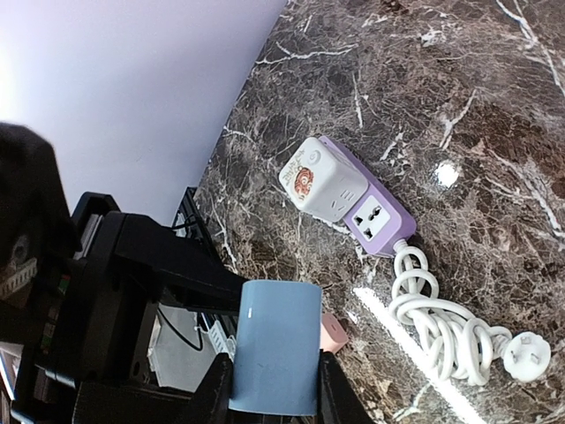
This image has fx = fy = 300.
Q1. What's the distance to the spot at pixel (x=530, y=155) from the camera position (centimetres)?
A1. 18.7

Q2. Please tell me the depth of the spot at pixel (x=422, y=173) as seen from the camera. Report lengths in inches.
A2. 10.8

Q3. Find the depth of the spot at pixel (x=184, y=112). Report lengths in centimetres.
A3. 64.7

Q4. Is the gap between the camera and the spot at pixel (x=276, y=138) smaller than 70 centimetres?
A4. Yes

